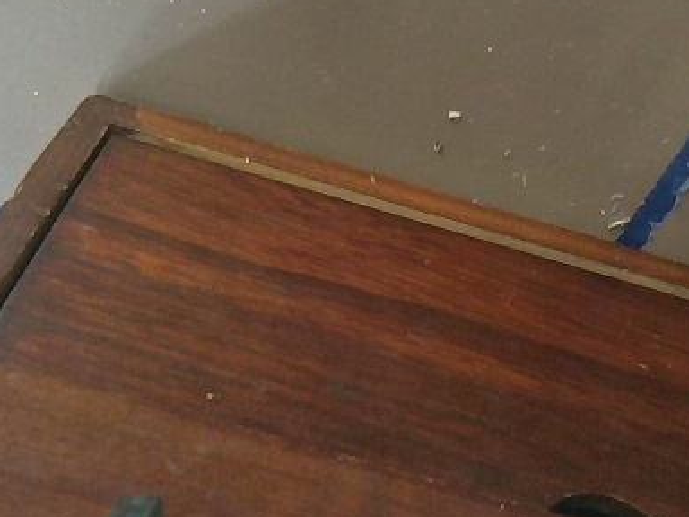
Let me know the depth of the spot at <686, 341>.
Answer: 0.25 meters
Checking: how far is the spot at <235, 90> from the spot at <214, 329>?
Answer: 0.08 meters
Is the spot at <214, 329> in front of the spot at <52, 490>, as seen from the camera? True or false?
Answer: false
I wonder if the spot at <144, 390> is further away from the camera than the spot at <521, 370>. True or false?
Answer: false
